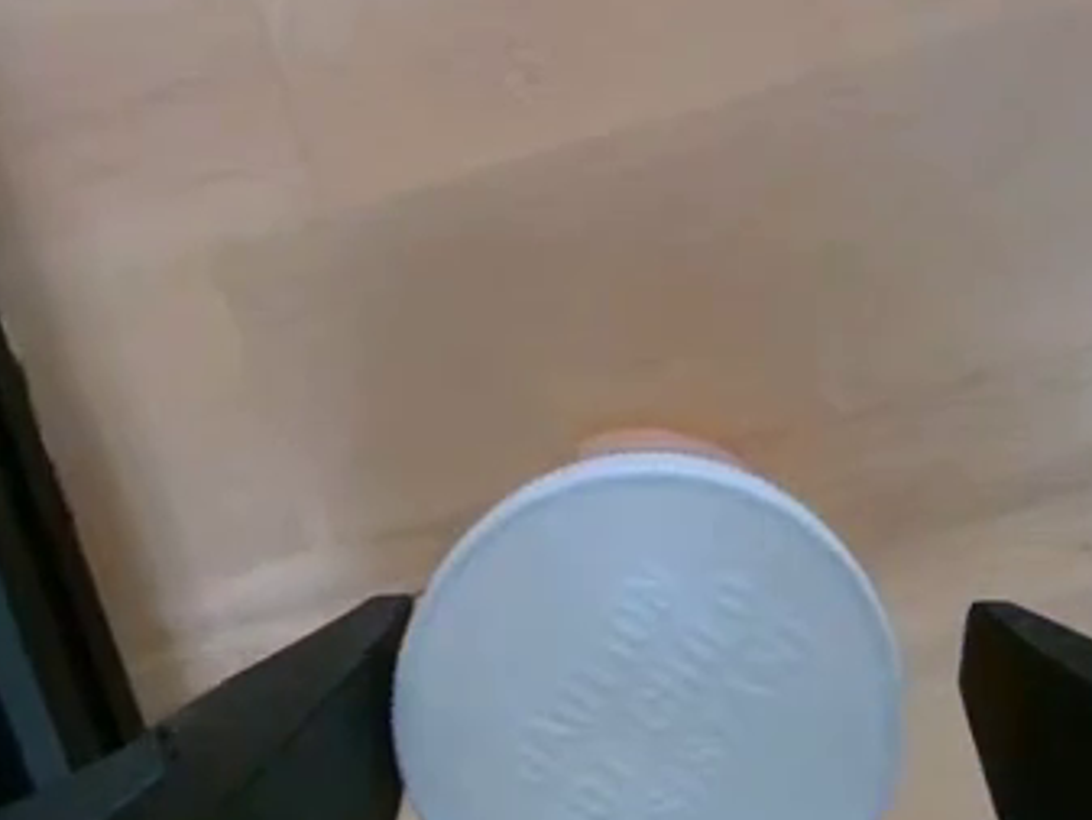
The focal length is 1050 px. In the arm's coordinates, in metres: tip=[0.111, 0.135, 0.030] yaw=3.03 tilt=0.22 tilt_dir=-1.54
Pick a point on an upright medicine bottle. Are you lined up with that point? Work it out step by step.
Upright medicine bottle: at (646, 701)
Spot straight below the gripper: (712, 651)
Gap right in the image ≈ -0.006 m
Gap up in the image ≈ 0.002 m
Image right, in the arm's axes = (cos(yaw), sin(yaw)) = (cos(3.03), sin(3.03)) = (-0.994, 0.111)
Image up, in the arm's axes = (-sin(yaw), cos(yaw)) = (-0.111, -0.994)
Move = gap right · image right + gap up · image up = -0.006 · (-0.994, 0.111) + 0.002 · (-0.111, -0.994) = (0.006, -0.003) m
New position = tip + move = (0.111, 0.135) + (0.006, -0.003) = (0.117, 0.132) m
Length of the move = √(0.006² + (-0.003)²) = 0.007 m
Lined up (within 0.02 m)? 0.007 < 0.02, so yes
